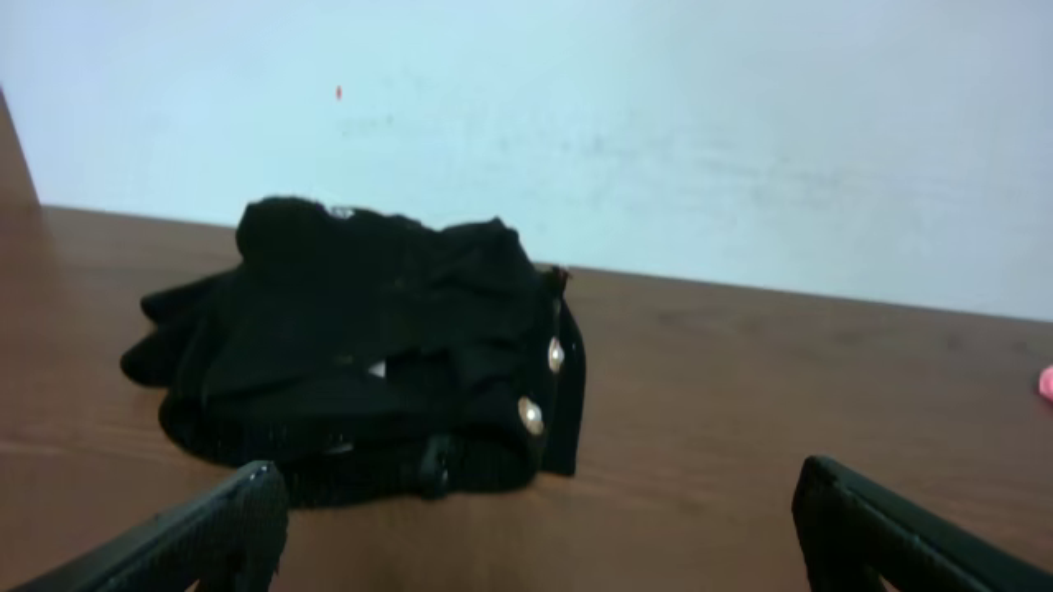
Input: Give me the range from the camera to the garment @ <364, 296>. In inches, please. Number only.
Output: 14.5
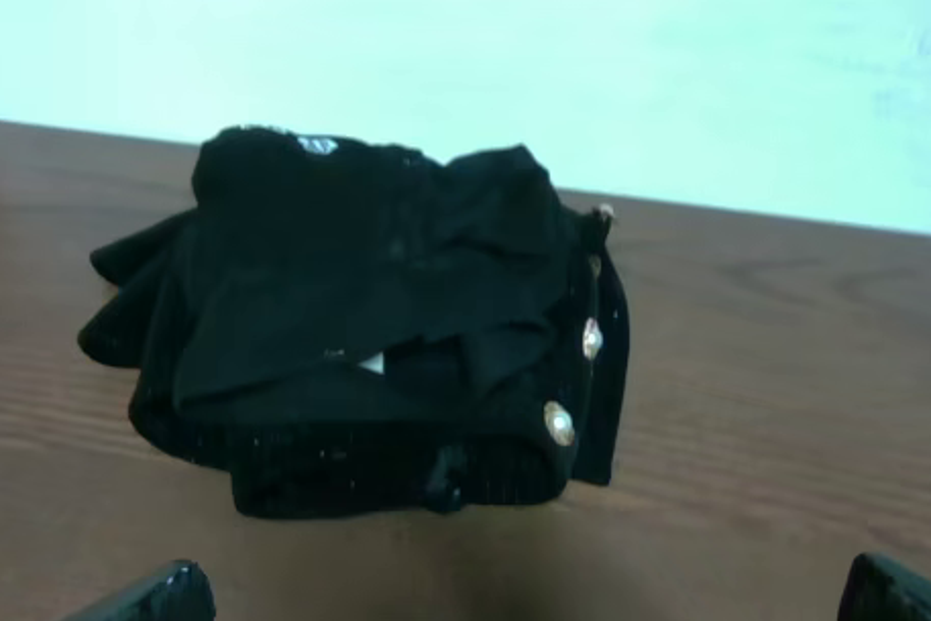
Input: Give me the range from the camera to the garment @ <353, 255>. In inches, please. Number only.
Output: 14.6
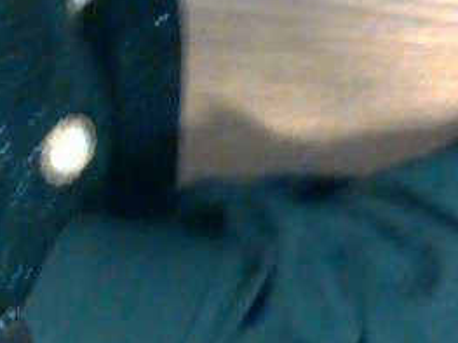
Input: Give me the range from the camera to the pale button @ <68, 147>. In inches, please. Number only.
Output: 8.8
